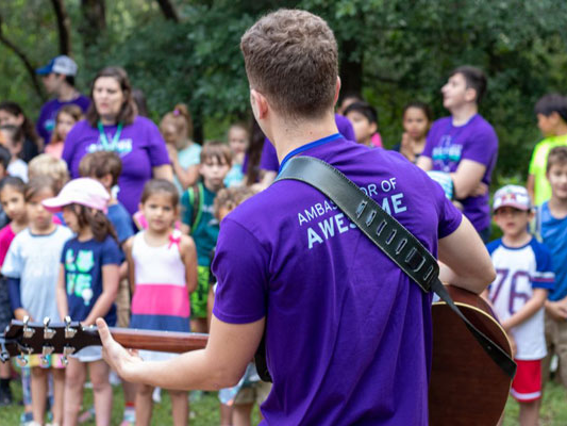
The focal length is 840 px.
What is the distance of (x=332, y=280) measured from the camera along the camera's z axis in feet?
6.45

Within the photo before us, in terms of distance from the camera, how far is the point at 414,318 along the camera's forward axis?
2099 millimetres

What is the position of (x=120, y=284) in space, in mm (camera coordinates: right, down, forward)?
(-1151, 508, 5937)

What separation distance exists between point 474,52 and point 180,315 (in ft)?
18.0

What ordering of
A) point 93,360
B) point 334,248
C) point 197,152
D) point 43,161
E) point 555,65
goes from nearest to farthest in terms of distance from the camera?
point 334,248, point 93,360, point 43,161, point 197,152, point 555,65

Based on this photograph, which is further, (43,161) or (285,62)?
(43,161)

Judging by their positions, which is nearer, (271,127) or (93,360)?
(271,127)

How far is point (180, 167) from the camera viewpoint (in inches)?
304

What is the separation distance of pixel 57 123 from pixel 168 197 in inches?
116

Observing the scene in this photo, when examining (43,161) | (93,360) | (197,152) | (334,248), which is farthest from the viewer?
(197,152)

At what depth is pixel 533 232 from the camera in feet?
18.1

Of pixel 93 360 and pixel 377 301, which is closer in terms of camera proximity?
pixel 377 301

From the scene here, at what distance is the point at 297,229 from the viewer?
1.96 metres

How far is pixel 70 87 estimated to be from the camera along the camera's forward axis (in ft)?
27.6

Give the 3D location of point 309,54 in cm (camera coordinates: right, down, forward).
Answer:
(6, -38, 201)

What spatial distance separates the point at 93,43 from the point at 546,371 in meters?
8.69

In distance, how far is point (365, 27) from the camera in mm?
8502

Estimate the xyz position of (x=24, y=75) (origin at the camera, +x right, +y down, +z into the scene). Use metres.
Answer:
(-4.93, -2.63, 16.01)

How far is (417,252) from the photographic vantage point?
2.07 m

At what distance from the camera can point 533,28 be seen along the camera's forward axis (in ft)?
26.7

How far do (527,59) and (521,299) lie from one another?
18.3 ft

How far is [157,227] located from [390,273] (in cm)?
325

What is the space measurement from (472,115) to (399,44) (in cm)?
405
